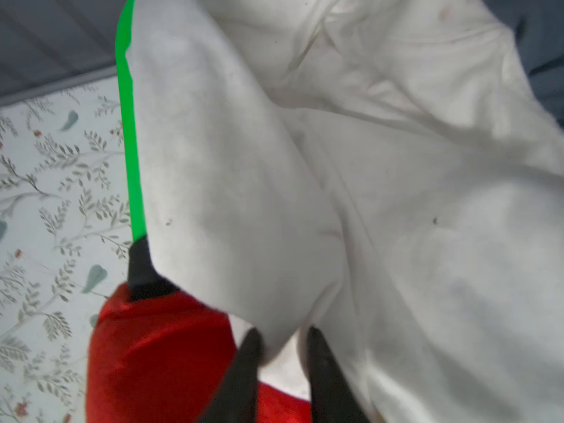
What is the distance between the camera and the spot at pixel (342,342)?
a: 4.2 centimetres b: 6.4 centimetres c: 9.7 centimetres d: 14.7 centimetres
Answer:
c
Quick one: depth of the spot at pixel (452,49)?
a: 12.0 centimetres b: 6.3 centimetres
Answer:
a
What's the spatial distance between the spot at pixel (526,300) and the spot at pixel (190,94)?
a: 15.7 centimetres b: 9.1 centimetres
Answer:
a
